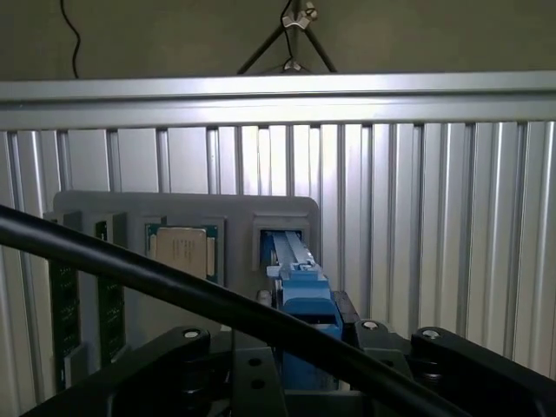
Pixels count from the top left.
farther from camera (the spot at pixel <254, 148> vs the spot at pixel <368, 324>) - The spot at pixel <254, 148>
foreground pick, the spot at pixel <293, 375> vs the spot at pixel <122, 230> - The spot at pixel <293, 375>
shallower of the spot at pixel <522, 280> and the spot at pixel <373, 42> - The spot at pixel <522, 280>
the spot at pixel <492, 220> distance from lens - 27.2 cm
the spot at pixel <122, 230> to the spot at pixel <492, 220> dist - 28.9 cm
